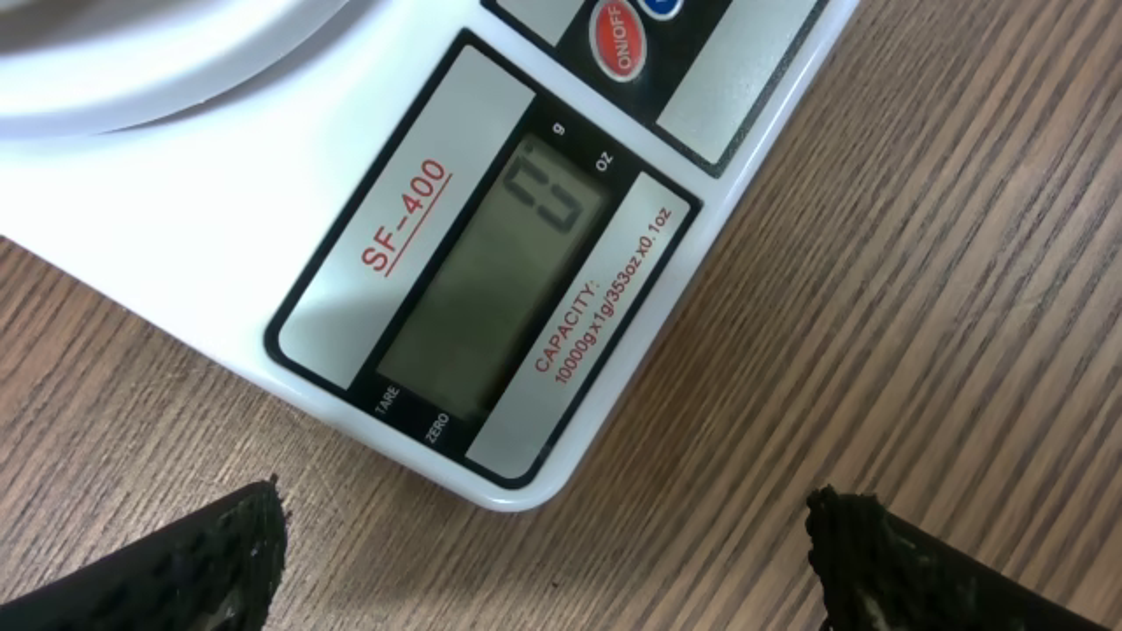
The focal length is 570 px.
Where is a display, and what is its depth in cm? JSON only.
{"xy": [453, 353], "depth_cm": 10.6}
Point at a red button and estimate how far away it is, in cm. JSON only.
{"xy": [617, 35], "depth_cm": 10.7}
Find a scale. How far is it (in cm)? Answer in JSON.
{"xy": [414, 228], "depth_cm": 10.2}
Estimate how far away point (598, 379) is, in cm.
11.2
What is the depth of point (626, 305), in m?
0.112
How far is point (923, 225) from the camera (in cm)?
13.5
